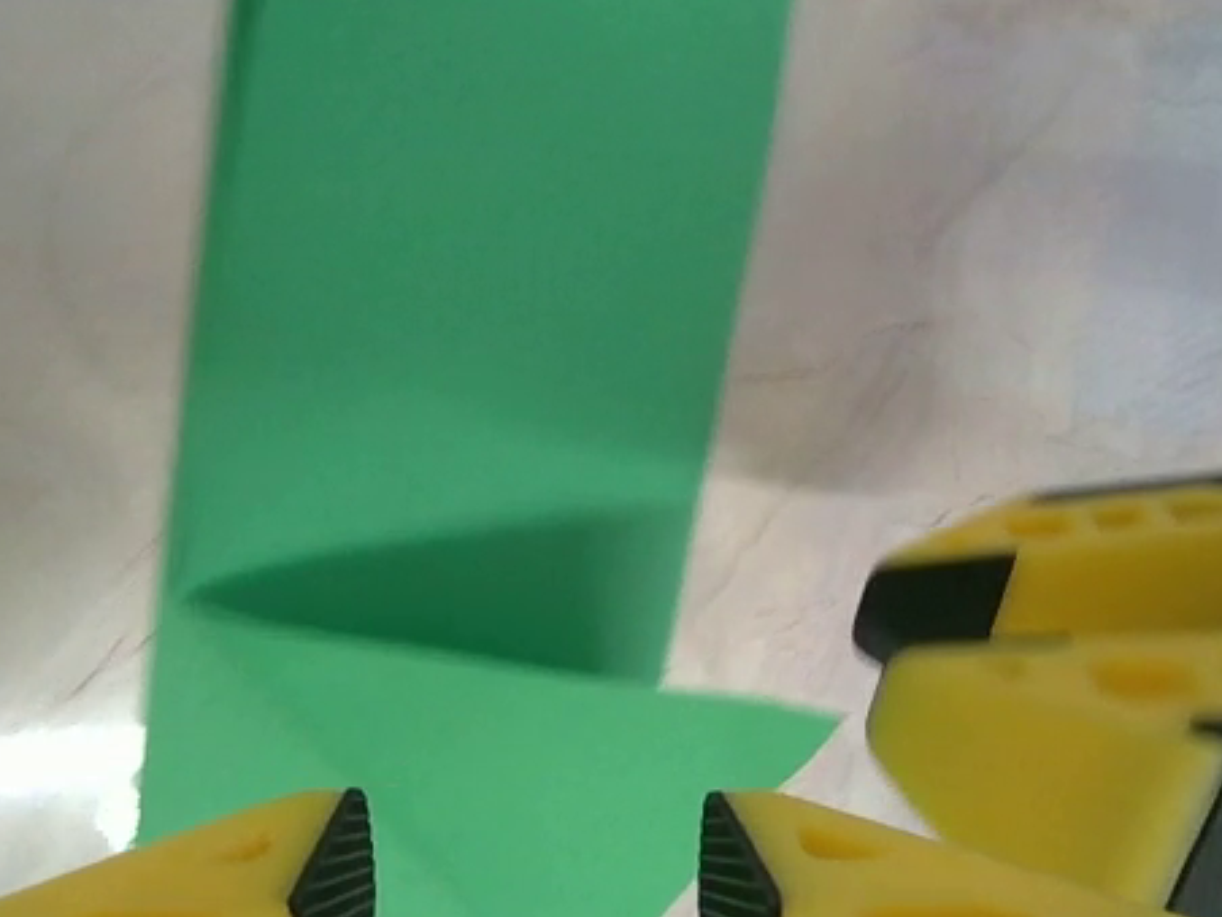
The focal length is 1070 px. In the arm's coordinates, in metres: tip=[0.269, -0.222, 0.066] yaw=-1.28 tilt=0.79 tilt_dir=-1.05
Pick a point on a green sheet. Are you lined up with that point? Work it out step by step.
Green sheet: pixel (506, 36)
Where the gripper would land if it went straight down: (232, 652)
Gap right in the image ≈ 0.045 m
Gap up in the image ≈ 0.071 m
Image right, in the arm's axes = (cos(yaw), sin(yaw)) = (cos(-1.28), sin(-1.28)) = (0.287, -0.958)
Image up, in the arm's axes = (-sin(yaw), cos(yaw)) = (0.958, 0.287)
Move = gap right · image right + gap up · image up = 0.045 · (0.287, -0.958) + 0.071 · (0.958, 0.287) = (0.081, -0.023) m
Goal = tip + move = (0.269, -0.222) + (0.081, -0.023) = (0.350, -0.245) m
Distance to move = √(0.081² + (-0.023)²) = 0.084 m
Lined up (within 0.02 m)? 0.084 ≥ 0.02, so no
